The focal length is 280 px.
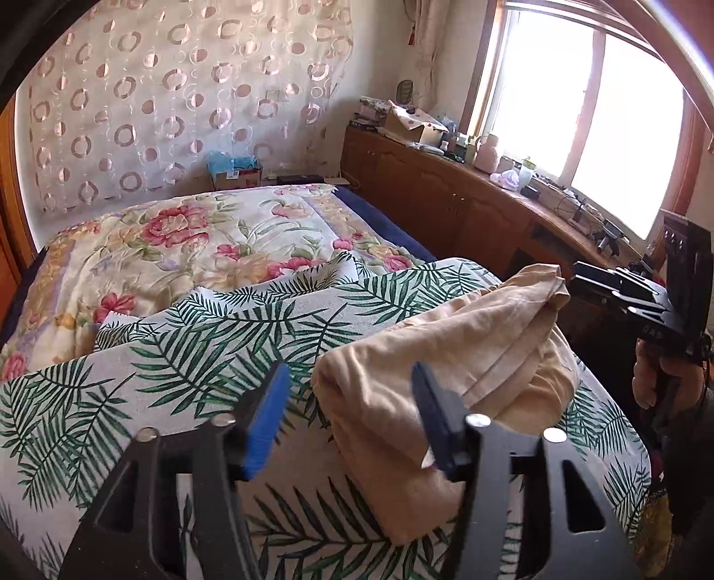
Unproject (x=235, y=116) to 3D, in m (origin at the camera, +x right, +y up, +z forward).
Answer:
(-0.703, 1.129, 1.308)

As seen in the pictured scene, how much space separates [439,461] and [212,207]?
108.3 centimetres

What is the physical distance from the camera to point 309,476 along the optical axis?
14.1 cm

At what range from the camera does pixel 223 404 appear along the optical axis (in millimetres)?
165

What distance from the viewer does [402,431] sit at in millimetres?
124

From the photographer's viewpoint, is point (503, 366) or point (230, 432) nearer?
point (230, 432)

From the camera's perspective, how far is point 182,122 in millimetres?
1143

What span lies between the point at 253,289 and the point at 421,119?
1.513 metres

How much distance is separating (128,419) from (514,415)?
0.897 ft

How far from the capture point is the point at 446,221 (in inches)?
52.97

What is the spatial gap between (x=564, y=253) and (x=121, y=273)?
155.0 cm

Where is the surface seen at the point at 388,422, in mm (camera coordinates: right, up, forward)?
(19, -61, 127)

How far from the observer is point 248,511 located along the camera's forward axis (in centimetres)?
11.6

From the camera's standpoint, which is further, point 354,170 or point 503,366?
point 354,170

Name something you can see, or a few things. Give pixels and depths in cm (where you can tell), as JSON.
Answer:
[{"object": "bright window", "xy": [580, 112]}, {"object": "palm-leaf printed cloth", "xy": [178, 357], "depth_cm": 18.2}, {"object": "beige garment", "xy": [451, 357], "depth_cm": 15.9}, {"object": "wooden cabinet", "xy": [446, 200], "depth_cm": 130.0}, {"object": "floral quilt", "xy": [201, 250], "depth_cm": 69.4}]

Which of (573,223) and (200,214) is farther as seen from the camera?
(573,223)

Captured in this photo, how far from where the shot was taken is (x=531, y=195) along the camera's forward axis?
3.720 feet

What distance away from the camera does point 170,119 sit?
1087 mm
